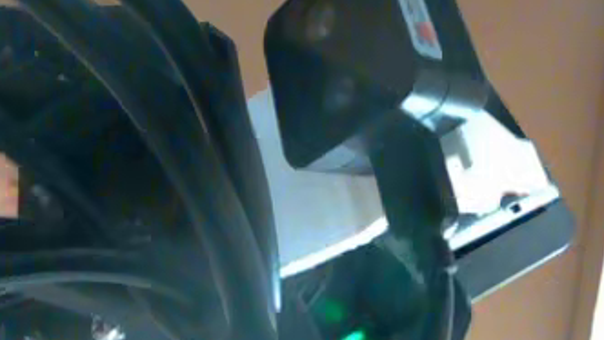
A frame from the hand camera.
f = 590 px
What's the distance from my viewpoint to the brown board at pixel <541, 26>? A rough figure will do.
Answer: 85 cm.
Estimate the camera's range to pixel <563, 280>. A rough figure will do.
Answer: 84 cm.
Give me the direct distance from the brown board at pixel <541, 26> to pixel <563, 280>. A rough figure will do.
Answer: 36 cm.
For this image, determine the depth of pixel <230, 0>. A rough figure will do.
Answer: 87 cm.
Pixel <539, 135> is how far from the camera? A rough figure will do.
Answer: 86 cm.
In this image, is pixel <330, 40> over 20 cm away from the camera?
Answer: No.
